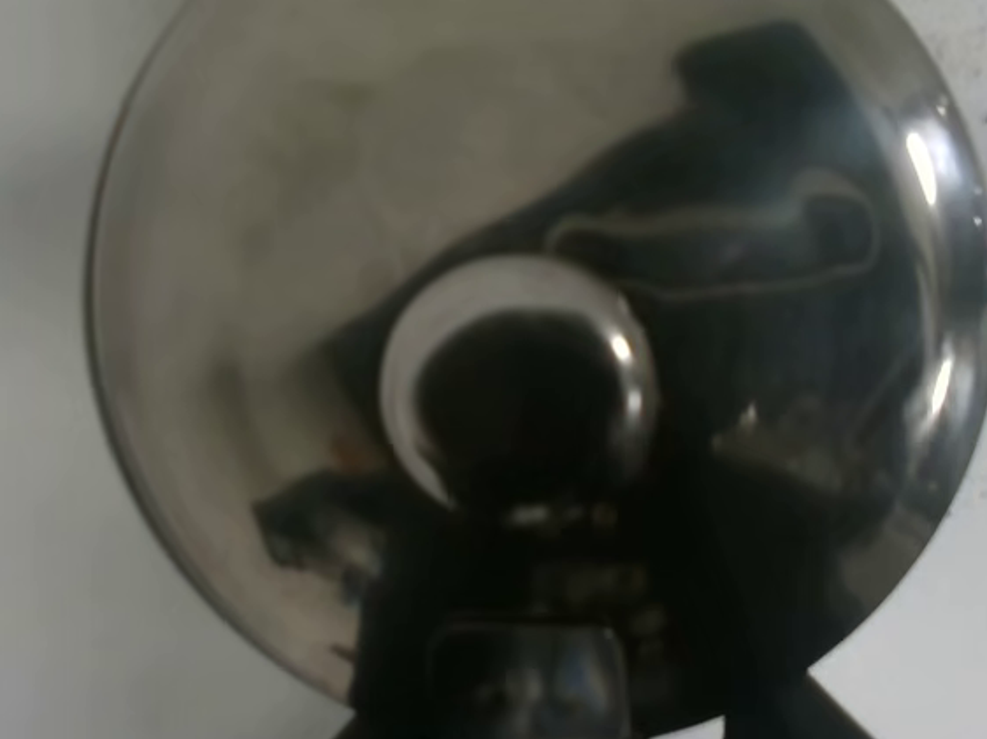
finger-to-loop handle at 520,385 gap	0.04 m
